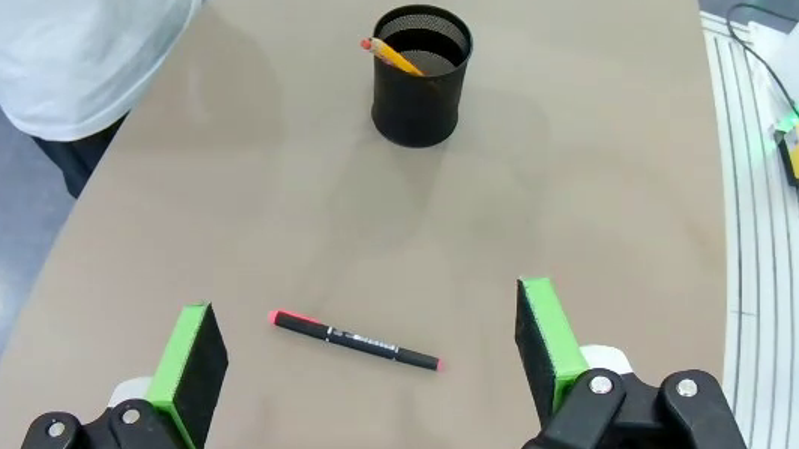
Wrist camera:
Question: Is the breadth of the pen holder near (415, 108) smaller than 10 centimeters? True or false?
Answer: True

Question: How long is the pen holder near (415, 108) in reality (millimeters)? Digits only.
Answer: 126

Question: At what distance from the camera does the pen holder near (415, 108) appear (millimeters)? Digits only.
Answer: 451

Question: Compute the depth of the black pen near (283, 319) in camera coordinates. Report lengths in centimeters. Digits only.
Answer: 40.4

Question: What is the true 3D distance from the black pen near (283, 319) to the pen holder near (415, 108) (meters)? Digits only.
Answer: 0.201

